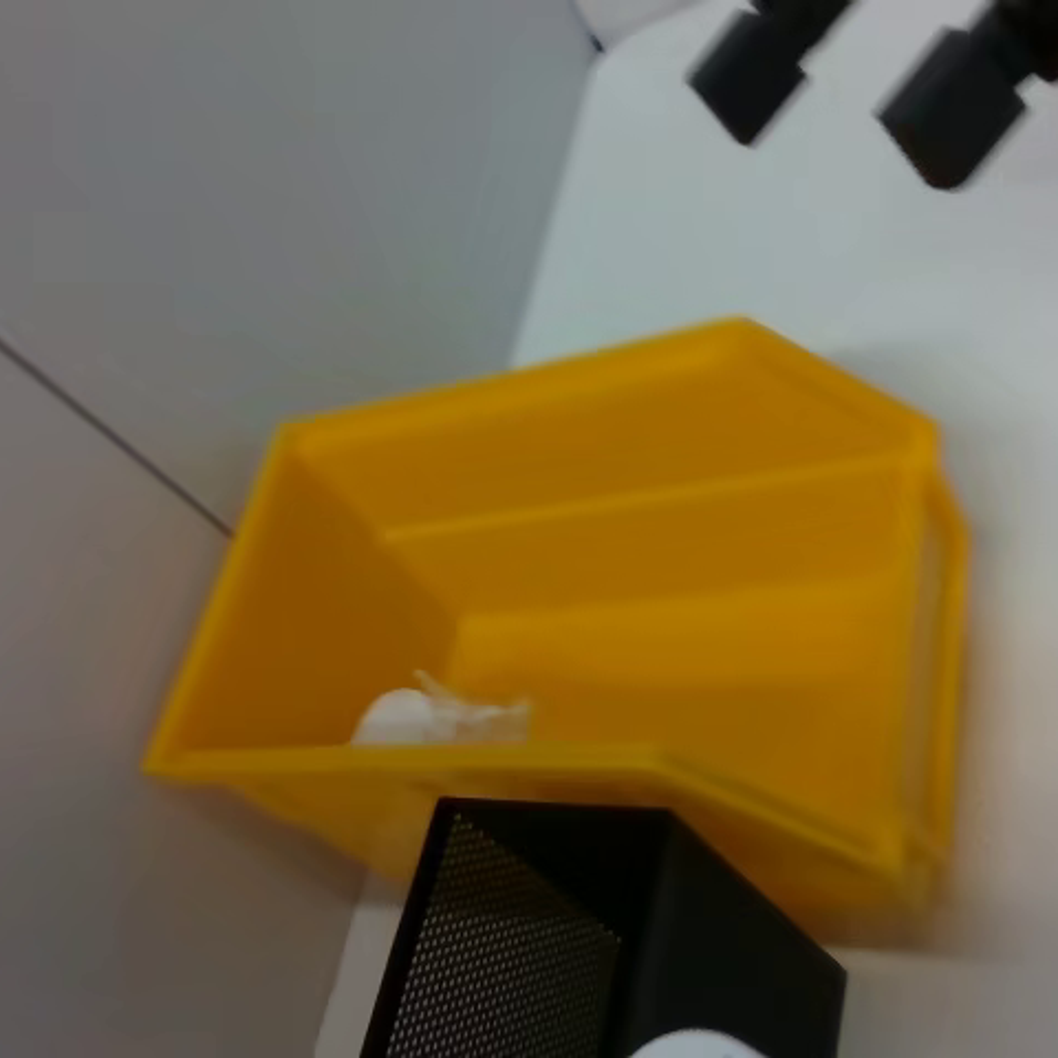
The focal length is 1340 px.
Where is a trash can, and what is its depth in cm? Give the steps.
Location: (684, 541)
Endpoints: (226, 567), (959, 639)
Apparent span = sqrt((959 - 226)^2 + (639 - 567)^2) = 737 px
Real span: about 23.1 cm
Depth = focal length * real span / apparent span = 1340 * 23.1 / 737 = 42.0 cm
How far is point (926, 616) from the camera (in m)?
0.382
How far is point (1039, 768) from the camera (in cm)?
38.4
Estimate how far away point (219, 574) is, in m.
0.468
